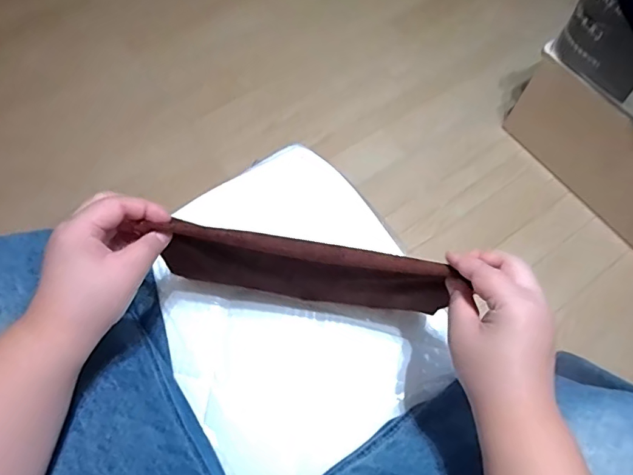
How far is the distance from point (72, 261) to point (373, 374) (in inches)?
12.74

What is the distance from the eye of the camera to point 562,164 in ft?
4.024

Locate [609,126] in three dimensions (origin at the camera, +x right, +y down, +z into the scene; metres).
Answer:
(0.680, -0.258, 1.126)

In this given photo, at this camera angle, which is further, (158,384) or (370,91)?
(370,91)

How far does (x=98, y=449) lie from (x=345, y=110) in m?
1.078

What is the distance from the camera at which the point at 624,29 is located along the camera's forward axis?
0.893 metres

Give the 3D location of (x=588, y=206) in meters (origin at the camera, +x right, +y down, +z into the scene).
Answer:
(0.678, -0.076, 1.211)

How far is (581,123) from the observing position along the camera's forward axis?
45.98 inches

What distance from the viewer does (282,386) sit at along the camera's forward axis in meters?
0.535

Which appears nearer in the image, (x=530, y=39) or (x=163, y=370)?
(x=163, y=370)

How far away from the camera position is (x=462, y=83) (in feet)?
4.571

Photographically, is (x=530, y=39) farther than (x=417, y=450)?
Yes

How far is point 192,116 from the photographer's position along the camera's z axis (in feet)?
4.254

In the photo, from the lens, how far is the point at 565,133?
120.0 cm

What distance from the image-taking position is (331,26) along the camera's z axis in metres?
1.511

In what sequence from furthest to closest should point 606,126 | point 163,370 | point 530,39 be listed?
1. point 530,39
2. point 606,126
3. point 163,370

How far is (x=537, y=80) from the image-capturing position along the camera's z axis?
1.190m

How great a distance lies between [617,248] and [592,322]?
0.237m

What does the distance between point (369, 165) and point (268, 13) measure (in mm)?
663

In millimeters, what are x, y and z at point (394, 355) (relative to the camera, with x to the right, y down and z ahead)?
(86, 130, 538)

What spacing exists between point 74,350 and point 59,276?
5.9 centimetres

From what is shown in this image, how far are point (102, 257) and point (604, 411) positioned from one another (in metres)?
0.477

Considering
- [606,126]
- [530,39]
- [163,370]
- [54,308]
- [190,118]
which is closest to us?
[54,308]
